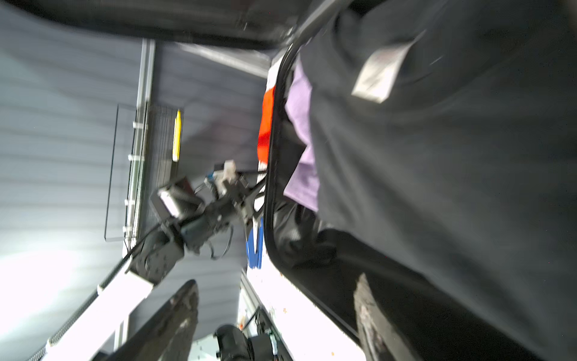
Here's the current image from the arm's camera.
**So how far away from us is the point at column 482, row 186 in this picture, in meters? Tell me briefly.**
Roughly 0.117 m from the viewpoint.

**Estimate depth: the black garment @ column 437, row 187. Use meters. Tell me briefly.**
Approximately 0.138 m.

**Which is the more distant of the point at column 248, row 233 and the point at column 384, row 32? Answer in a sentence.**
The point at column 248, row 233 sits farther back.

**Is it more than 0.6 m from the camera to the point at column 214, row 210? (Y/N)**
N.

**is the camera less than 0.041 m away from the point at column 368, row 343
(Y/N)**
N.

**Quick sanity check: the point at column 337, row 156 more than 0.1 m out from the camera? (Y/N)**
Y.

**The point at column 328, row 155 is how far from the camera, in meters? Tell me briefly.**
Maybe 0.247 m.

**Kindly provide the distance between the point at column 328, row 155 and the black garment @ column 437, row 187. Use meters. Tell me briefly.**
0.123 m

